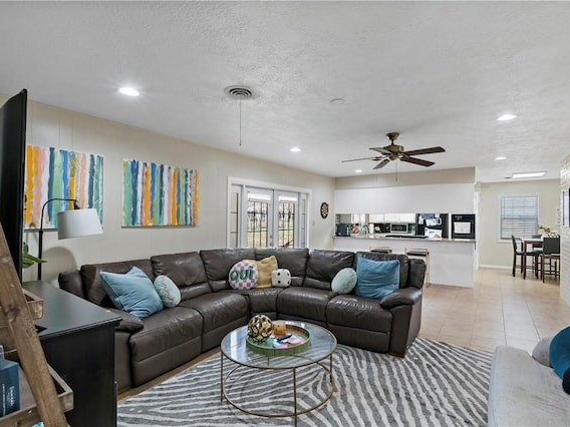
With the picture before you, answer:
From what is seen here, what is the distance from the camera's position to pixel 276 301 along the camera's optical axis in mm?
3950

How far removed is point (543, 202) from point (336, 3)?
911 centimetres

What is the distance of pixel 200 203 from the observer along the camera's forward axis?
4.63 metres

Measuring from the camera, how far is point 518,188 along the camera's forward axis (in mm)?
8254

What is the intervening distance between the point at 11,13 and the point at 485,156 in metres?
5.93

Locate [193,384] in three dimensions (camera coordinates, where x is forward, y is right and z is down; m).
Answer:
(2.67, -0.76, 1.42)

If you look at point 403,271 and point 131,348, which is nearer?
point 131,348

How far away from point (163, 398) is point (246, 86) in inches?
99.8

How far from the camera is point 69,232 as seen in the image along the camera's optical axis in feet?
8.99

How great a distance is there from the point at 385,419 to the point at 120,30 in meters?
2.98

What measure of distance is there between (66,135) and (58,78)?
88 centimetres

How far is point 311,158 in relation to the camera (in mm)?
5629

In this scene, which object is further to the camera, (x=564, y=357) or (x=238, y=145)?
(x=238, y=145)

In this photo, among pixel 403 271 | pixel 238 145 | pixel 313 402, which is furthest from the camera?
pixel 238 145

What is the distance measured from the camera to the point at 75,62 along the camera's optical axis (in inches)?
89.2

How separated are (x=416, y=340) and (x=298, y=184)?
4015 mm

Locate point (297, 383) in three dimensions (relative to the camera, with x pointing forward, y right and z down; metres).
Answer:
(2.64, 0.11, 1.42)

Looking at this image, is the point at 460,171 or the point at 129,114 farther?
the point at 460,171

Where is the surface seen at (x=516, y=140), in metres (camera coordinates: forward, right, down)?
(4.12, 3.11, -0.98)

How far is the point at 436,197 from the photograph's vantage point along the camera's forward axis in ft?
22.2

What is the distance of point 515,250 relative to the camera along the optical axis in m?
7.37

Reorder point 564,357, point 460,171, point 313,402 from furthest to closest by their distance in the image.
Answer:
1. point 460,171
2. point 313,402
3. point 564,357

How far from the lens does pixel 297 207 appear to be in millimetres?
6858
